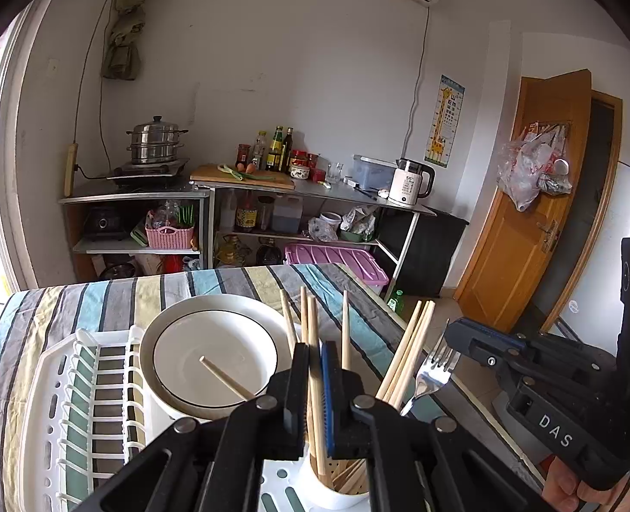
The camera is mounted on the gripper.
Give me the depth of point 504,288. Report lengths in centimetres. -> Looking through the camera, point 504,288 is about 134.8cm away.
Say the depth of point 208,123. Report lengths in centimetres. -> Seen from the camera, point 208,123 lies at a depth of 122.7cm.
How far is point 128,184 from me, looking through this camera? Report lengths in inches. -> Relative to the camera, point 128,184 sits at a depth of 34.7in.
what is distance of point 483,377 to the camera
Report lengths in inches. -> From the lens, point 483,377 is about 48.3in away.
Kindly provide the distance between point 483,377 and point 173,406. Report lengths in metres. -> Taking depth into account, point 483,377 and point 173,406 are 1.659m apart.
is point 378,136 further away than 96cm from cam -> yep
